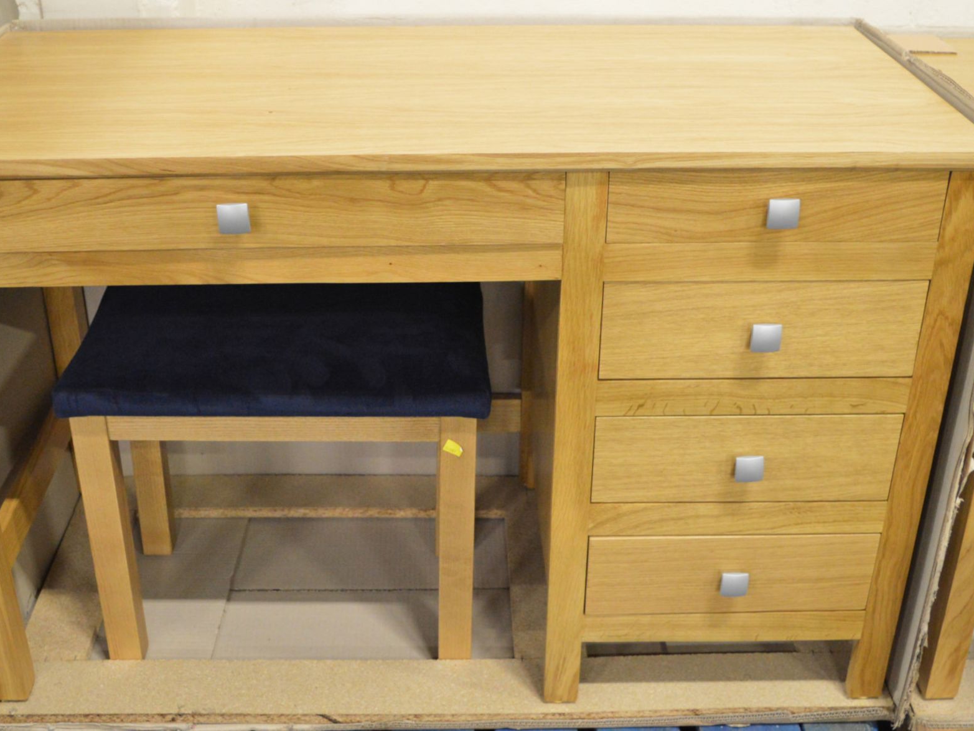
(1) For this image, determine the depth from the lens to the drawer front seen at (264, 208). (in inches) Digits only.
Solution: 72.4
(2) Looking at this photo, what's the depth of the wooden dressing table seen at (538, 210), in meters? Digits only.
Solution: 1.840
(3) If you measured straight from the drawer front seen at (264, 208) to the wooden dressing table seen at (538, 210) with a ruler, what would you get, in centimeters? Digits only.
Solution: 29.5
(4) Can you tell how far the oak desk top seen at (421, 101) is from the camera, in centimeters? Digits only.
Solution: 194.5
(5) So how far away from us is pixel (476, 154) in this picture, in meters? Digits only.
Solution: 1.787
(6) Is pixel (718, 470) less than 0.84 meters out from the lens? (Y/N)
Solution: N.
